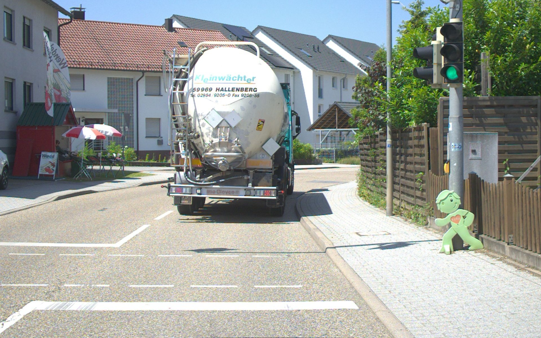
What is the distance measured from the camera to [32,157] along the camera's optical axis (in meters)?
37.6

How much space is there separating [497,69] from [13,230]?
927cm

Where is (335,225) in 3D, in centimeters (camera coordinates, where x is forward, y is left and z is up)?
(1858, -129, -115)

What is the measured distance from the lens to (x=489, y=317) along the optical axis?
8418mm

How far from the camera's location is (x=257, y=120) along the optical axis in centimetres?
2013

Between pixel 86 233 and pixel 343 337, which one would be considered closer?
pixel 343 337

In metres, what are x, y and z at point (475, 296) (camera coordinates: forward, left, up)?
(9.55, -2.05, -1.29)

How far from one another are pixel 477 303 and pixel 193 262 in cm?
520

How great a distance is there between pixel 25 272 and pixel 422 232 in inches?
280

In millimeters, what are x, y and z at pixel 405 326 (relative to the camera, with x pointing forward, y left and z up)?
(8309, -1179, -1379)

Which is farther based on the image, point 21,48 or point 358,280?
point 21,48

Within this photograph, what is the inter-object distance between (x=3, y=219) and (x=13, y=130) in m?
18.2

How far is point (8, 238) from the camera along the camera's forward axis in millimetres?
16292

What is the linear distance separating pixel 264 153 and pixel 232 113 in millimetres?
1261

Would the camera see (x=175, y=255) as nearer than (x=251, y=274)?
No

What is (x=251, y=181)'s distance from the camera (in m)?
20.7

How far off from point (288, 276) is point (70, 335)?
174 inches

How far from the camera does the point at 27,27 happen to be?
40.1m

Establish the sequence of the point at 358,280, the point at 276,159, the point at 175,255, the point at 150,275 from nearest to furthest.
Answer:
1. the point at 358,280
2. the point at 150,275
3. the point at 175,255
4. the point at 276,159

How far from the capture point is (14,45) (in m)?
37.8

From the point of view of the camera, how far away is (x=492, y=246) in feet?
42.2

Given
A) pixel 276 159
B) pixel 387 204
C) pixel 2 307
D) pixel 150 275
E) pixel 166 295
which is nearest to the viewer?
pixel 2 307

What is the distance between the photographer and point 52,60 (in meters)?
44.4
